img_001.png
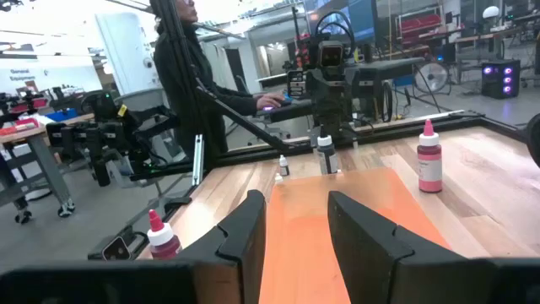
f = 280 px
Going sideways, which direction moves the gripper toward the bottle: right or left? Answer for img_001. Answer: right
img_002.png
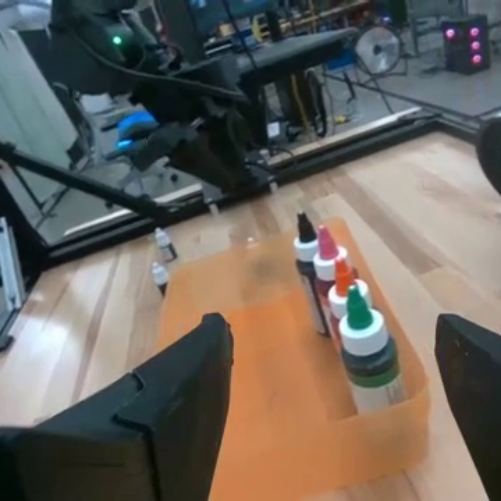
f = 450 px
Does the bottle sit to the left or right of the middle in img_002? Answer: right
